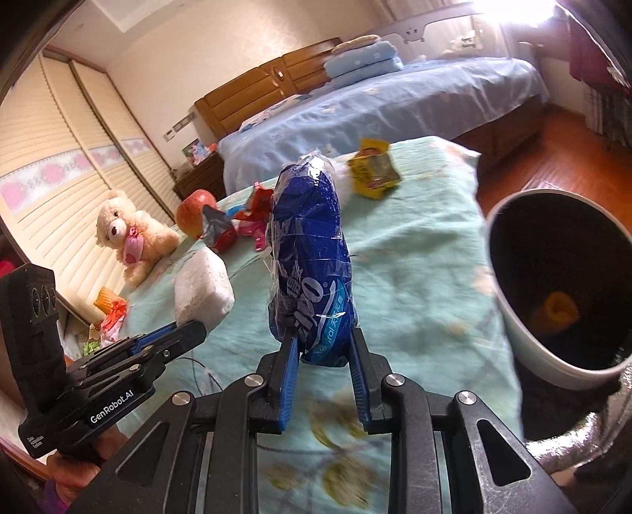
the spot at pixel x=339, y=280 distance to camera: 4.5 in.
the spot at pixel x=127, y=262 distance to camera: 17.0 in.
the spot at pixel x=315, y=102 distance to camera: 45.5 in.
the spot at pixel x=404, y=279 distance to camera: 6.6 in.
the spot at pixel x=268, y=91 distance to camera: 76.2 in.
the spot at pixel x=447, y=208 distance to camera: 7.5 in.
